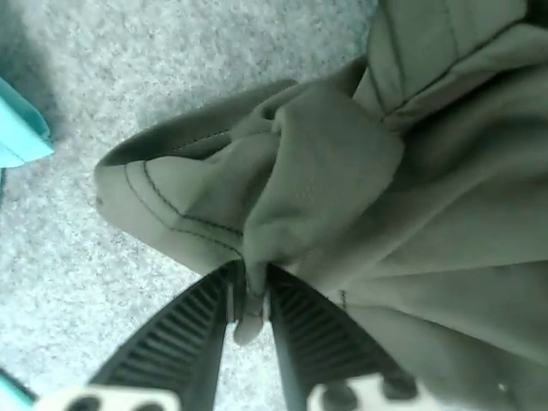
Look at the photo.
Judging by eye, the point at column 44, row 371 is 7 inches from the camera.
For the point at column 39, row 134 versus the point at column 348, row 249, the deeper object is the point at column 348, row 249.
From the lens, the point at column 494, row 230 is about 5 inches away.
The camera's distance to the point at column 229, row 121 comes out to 5 inches.
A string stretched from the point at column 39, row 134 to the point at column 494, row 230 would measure 6 inches.
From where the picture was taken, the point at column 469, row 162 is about 5 inches away.
